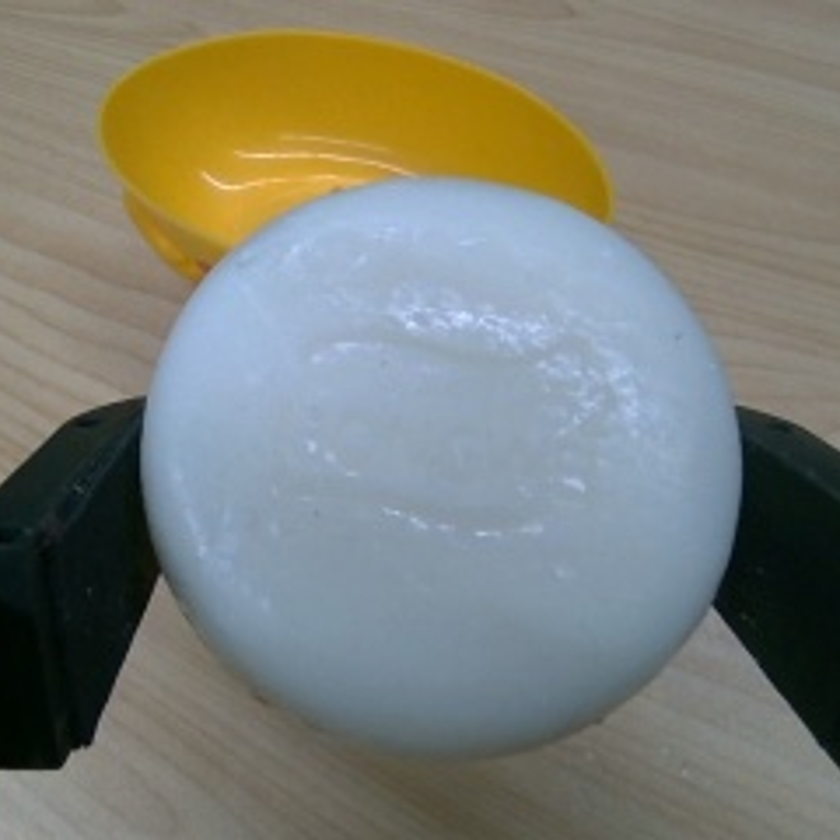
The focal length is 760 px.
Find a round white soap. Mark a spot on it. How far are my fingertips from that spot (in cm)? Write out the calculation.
Where the fingertips would meet: at (419, 464), depth ≈ 11.2 cm
Round white soap: at (446, 453), depth ≈ 7.3 cm
Ahead = object depth - fingertip depth = 7.3 - 11.2 = -3.9 cm
Right of the fingertips ≈ 0.0 cm
Down from the fingertips ≈ -0.3 cm
Total distance = sqrt(ahead^2 + right^2 + down^2) = sqrt((-3.9)^2 + 0.0^2 + (-0.3)^2) = 3.9 cm
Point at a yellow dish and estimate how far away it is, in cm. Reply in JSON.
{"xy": [260, 120], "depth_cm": 20.8}
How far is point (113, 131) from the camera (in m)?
0.188
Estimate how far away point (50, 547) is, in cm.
6.6
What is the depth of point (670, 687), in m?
0.170
